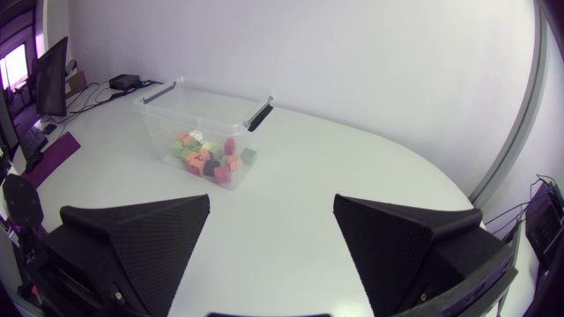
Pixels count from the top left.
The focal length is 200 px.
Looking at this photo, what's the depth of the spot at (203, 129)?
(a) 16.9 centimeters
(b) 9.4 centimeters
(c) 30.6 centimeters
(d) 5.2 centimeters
c
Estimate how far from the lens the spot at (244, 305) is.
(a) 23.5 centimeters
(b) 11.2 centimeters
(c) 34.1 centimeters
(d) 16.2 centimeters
a
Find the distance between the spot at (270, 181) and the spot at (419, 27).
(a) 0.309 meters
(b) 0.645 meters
b
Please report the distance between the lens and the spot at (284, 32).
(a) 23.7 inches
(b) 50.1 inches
a
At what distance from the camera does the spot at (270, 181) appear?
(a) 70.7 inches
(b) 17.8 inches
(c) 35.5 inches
b
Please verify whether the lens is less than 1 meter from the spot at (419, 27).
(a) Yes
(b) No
a
